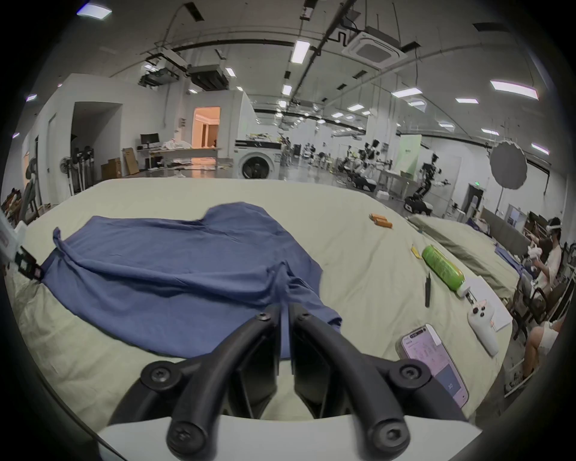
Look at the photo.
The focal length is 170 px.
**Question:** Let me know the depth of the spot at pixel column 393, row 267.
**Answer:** about 34.2 cm

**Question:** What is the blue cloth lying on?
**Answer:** A table with a pale greenish cover

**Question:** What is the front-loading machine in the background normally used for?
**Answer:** It is normally used for washing clothes.

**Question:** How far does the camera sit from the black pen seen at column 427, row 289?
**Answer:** about 27.6 cm

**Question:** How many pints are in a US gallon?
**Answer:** 8 pints

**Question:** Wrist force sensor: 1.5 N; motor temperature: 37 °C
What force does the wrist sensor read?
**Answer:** The wrist force sensor reads 1.5 N.

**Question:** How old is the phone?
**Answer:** I can't tell the phone's age from a photo.

